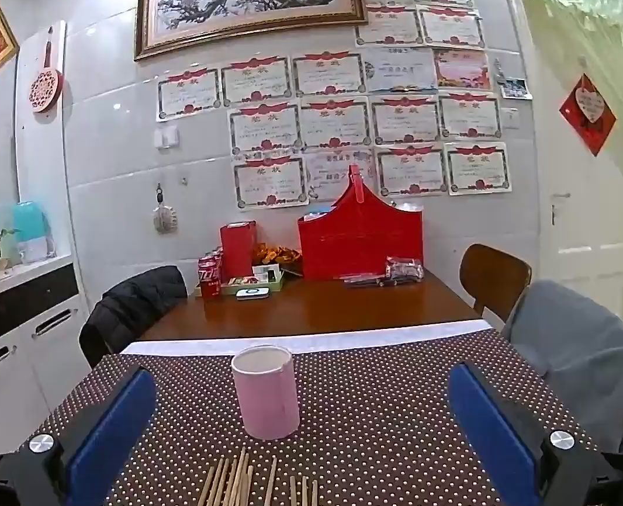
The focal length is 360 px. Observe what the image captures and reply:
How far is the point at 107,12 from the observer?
1.207 meters

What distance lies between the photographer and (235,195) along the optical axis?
1360 millimetres

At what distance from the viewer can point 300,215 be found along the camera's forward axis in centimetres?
136.5

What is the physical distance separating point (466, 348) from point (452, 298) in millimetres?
305

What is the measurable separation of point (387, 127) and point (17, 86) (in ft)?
5.993

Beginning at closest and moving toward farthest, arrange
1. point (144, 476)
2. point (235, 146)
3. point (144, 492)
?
point (144, 492) → point (144, 476) → point (235, 146)

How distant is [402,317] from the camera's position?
82.2 cm

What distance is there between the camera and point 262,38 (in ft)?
4.046

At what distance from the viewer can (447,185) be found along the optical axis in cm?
131.7

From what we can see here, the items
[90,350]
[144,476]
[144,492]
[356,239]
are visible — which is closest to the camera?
[144,492]

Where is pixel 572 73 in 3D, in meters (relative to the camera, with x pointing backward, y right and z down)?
(-1.264, 1.287, -0.893)

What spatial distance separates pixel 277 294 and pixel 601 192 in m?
1.666

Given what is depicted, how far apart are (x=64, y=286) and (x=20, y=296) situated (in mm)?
284

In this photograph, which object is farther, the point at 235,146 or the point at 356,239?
the point at 235,146

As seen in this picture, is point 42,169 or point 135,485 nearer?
point 135,485

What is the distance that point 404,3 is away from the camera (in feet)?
3.861

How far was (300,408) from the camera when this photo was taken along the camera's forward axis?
1.661 feet

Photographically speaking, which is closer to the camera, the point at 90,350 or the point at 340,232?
the point at 90,350

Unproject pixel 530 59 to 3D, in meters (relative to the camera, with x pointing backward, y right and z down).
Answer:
(-1.190, 0.953, -0.847)

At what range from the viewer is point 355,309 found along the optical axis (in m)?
0.898

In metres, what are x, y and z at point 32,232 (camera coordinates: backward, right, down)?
(-1.278, -1.262, -0.106)

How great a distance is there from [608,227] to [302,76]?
1678 millimetres

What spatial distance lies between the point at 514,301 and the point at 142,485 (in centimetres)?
91.2
